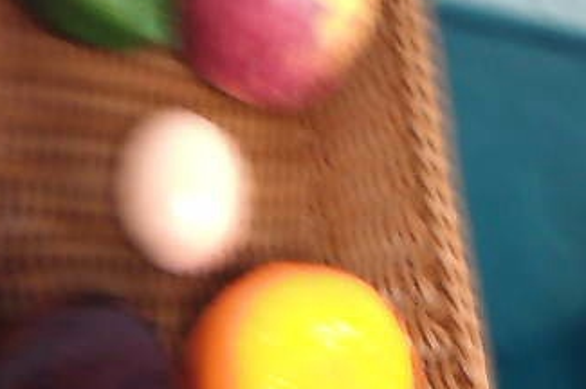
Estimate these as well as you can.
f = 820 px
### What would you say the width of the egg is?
1.8 inches

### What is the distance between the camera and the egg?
11.2 inches

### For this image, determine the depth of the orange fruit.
10.2 inches

